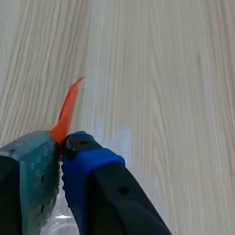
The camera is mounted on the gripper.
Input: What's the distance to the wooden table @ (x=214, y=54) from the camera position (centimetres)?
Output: 47.7 cm
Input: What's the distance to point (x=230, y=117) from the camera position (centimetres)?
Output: 42.9 cm
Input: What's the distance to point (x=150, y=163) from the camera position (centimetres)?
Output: 36.7 cm
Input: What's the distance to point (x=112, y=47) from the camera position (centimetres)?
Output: 43.1 cm
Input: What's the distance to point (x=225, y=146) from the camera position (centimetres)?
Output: 40.5 cm
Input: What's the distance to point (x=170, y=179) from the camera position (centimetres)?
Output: 36.5 cm
